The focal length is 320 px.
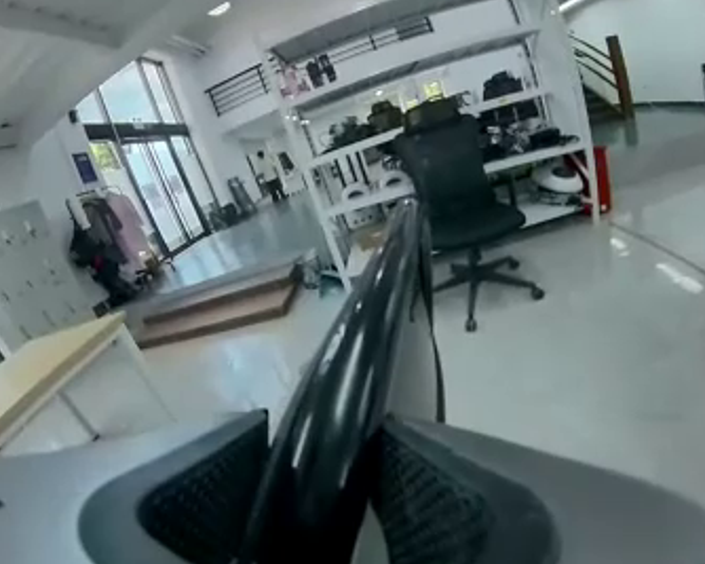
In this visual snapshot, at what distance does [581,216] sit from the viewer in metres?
2.161

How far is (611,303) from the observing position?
4.379ft

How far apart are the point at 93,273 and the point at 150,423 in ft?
8.525

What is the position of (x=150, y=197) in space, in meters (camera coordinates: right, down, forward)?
(-3.540, -1.463, 4.855)

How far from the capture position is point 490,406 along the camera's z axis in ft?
3.766

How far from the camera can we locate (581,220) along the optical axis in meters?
2.104

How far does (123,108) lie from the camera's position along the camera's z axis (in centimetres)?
440.8

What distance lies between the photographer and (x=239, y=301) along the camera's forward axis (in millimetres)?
2684

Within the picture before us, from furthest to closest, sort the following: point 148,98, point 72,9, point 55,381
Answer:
point 148,98, point 72,9, point 55,381

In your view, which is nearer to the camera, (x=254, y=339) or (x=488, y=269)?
(x=488, y=269)

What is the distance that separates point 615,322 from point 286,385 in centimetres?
163.6

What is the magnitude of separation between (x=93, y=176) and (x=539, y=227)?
16.929 feet

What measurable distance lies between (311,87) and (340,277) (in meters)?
1.428

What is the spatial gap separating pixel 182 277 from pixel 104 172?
2320 mm

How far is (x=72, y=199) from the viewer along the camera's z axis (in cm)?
290.4

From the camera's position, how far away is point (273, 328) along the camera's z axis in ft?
7.511

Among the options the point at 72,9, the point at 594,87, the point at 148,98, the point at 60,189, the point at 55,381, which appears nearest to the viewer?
the point at 55,381

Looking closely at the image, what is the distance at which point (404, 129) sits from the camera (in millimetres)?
1764

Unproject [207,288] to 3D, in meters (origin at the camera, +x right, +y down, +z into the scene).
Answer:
(-1.423, 0.075, 2.958)

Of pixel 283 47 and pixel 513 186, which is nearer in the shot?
pixel 513 186

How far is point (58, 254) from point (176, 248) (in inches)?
111.60

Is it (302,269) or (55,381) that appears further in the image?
(302,269)

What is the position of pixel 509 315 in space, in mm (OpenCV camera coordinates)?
(803, 178, 1560)
